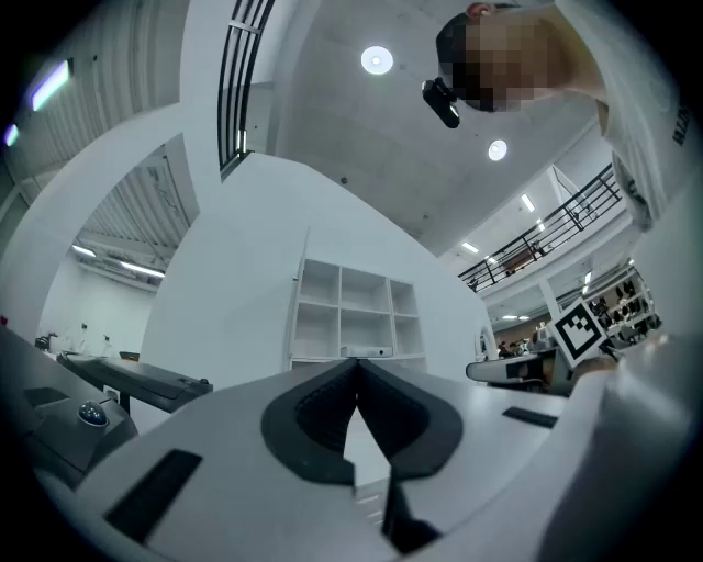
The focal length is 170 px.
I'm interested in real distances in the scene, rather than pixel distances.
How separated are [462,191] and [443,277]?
4.253 meters

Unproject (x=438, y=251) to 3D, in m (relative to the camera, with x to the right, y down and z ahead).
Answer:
(3.383, -1.097, 6.106)

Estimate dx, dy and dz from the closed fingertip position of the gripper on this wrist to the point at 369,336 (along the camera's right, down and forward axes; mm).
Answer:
(124, 404, 1179)

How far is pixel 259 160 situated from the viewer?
1726 millimetres

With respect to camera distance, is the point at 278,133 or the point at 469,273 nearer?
the point at 278,133

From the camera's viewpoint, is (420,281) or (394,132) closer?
(420,281)

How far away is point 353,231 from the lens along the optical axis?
5.904ft

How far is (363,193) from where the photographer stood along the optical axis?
484.7 centimetres

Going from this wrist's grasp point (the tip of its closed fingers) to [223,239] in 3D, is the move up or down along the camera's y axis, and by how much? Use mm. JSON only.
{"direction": "up", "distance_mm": 380}

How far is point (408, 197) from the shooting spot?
4.871 metres

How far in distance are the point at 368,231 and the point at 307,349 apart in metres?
1.445

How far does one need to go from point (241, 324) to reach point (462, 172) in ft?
20.012

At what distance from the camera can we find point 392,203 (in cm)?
509.3

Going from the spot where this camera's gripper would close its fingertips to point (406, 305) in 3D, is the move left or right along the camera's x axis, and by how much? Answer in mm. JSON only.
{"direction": "right", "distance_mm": 464}

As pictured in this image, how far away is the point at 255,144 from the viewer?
3.229 meters

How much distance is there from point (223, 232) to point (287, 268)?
652 mm

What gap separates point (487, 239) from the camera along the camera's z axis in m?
5.389

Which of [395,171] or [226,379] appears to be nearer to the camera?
[226,379]

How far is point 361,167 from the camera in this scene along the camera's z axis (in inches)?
164.29

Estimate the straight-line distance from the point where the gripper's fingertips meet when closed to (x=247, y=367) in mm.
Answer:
1127

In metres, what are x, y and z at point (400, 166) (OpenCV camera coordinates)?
(1.335, -3.216, 4.083)

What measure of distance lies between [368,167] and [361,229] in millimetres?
3475

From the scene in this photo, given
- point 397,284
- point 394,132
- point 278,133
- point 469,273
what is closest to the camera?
point 397,284

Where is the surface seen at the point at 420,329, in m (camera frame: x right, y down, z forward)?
(0.532, 0.401, 1.239)

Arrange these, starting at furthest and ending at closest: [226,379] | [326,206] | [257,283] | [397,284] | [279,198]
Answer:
1. [326,206]
2. [279,198]
3. [397,284]
4. [257,283]
5. [226,379]

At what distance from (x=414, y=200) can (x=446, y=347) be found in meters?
4.812

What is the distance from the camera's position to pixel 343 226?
1768 mm
